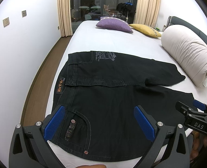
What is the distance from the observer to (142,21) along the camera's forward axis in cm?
224.3

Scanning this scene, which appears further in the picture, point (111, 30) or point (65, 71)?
point (111, 30)

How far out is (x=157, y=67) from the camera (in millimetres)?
412

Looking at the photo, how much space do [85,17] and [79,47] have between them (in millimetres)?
2854

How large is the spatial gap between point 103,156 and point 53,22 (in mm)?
2361

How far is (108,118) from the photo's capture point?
0.207m

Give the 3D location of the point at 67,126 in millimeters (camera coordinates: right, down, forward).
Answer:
(-88, 106, 178)

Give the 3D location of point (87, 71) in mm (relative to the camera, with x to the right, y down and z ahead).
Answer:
(-61, -47, 304)

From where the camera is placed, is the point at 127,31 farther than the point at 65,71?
Yes

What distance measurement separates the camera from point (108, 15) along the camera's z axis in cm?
227.0

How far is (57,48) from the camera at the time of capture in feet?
6.033

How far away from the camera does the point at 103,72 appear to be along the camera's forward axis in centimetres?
31.3

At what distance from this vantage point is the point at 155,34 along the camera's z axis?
0.957 metres

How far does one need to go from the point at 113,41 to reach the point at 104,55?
0.309 metres

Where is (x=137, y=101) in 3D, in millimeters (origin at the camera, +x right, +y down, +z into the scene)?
(112, 58, 255)

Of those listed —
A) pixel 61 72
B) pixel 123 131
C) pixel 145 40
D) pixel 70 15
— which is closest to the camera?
pixel 123 131

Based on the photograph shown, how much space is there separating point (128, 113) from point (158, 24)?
3.571m

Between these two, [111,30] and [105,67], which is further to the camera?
[111,30]

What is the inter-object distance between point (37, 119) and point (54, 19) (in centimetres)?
212.9

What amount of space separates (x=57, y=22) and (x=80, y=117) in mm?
2463

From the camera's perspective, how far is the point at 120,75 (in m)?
0.316

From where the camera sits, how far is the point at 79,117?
198mm

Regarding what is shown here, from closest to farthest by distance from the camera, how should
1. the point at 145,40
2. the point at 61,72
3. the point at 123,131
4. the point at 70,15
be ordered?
the point at 123,131
the point at 61,72
the point at 145,40
the point at 70,15
